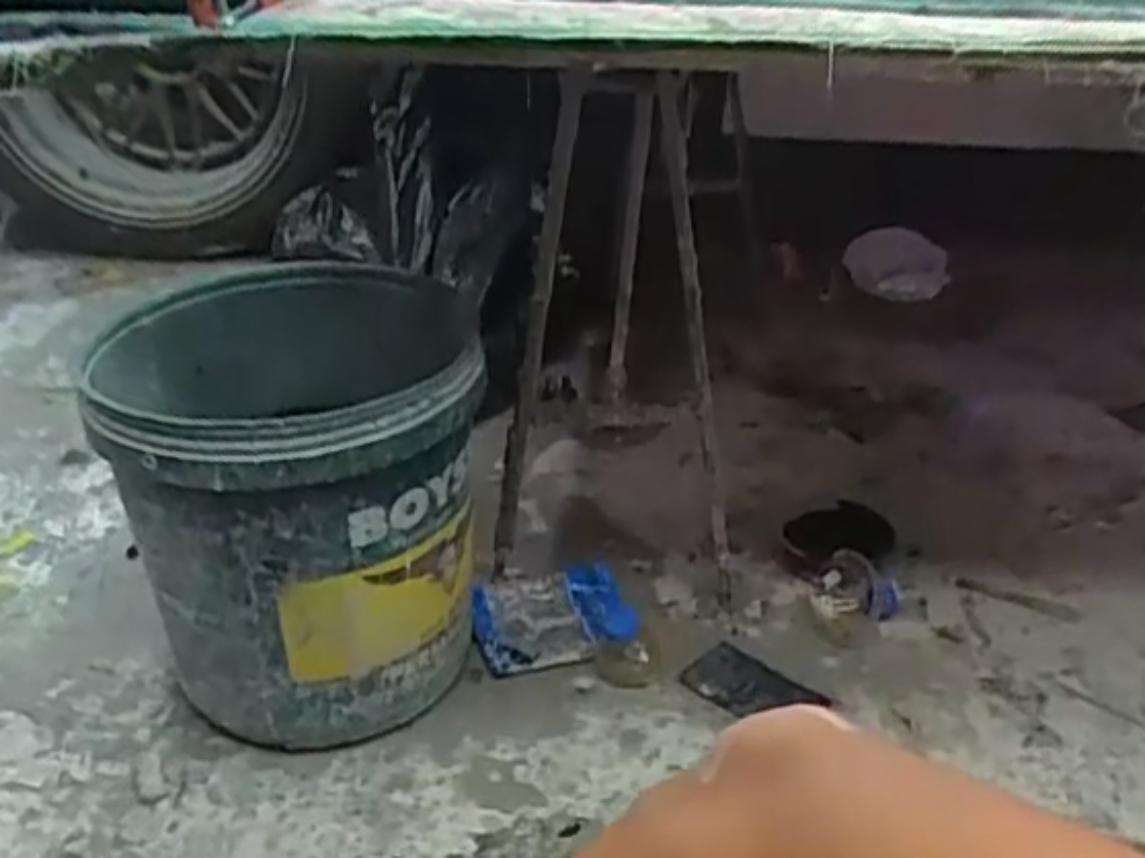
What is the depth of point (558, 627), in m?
1.099
